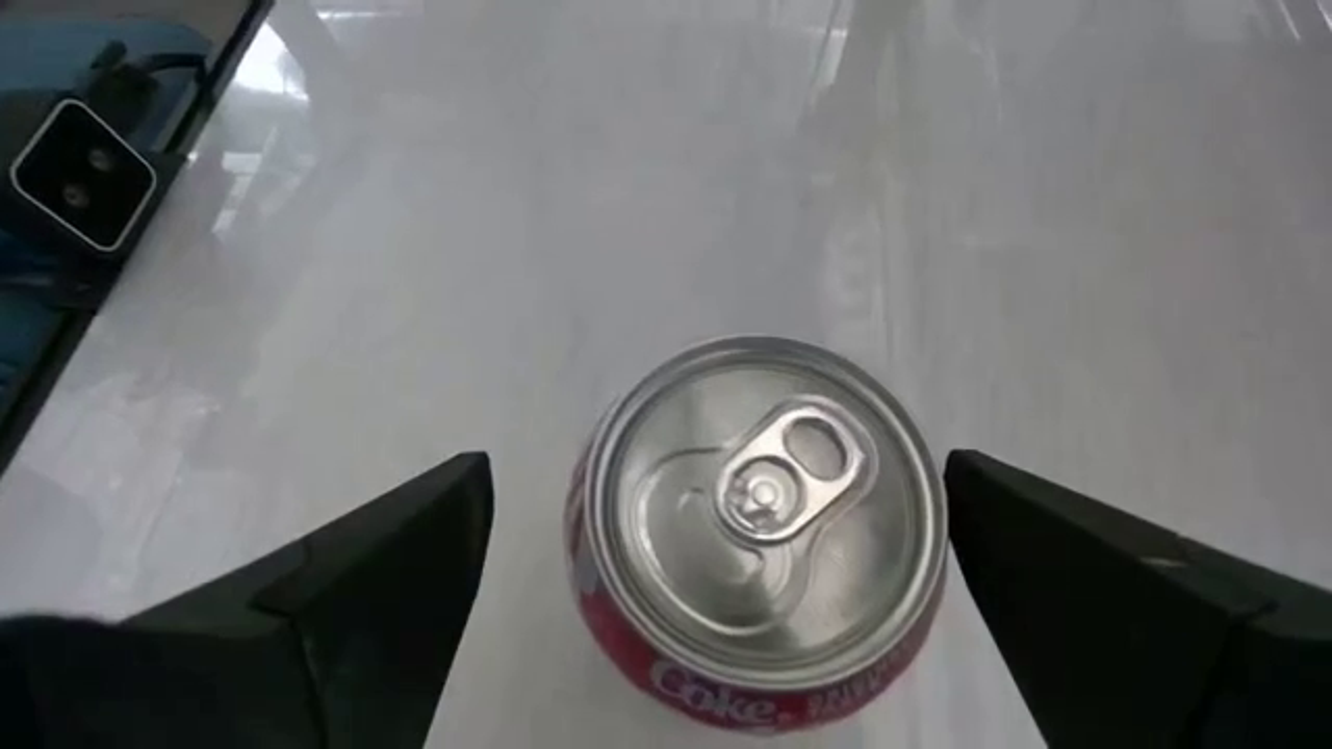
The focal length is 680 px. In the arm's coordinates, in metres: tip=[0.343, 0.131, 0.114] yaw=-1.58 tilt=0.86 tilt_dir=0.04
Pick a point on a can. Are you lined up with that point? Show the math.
Can: pixel (760, 519)
Going straight down, the gripper lands at: (729, 492)
Gap right in the image ≈ 0.004 m
Gap up in the image ≈ -0.007 m
Image right, in the arm's axes = (cos(yaw), sin(yaw)) = (cos(-1.58), sin(-1.58)) = (-0.009, -1.000)
Image up, in the arm's axes = (-sin(yaw), cos(yaw)) = (1.000, -0.009)
Move = gap right * image right + gap up * image up = 0.004 * (-0.009, -1.000) + (-0.007) * (1.000, -0.009) = (-0.007, -0.004) m
Goal = tip + move = (0.343, 0.131) + (-0.007, -0.004) = (0.336, 0.127) m
Length of the move = sqrt((-0.007)^2 + (-0.004)^2) = 0.008 m
Lined up (within 0.02 m)? 0.008 < 0.02, so yes
